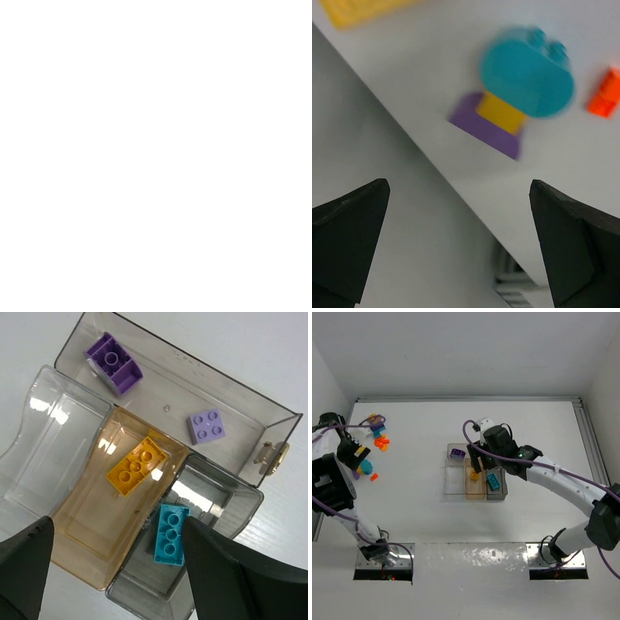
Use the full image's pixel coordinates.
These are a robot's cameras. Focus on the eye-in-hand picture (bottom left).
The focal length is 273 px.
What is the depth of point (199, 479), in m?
0.31
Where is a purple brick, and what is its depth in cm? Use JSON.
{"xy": [114, 364], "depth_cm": 27.2}
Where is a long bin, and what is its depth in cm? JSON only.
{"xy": [172, 388], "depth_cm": 31.2}
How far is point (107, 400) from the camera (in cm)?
25.2
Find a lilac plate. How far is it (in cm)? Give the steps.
Location: (206, 426)
Endpoints: (188, 431), (222, 422)
Apparent size = √((222 − 188)² + (431 − 422)²) = 35 px
Physical size ≈ 3.6 cm
Depth = focal length × physical size ÷ apparent size = 273 × 3.6 ÷ 35 = 28.1 cm
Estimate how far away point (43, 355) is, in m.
0.32
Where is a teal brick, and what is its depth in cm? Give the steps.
Location: (170, 534)
Endpoints: (168, 564), (174, 504)
Apparent size = √((174 − 168)² + (564 − 504)²) = 60 px
Physical size ≈ 6.5 cm
Depth = focal length × physical size ÷ apparent size = 273 × 6.5 ÷ 60 = 29.6 cm
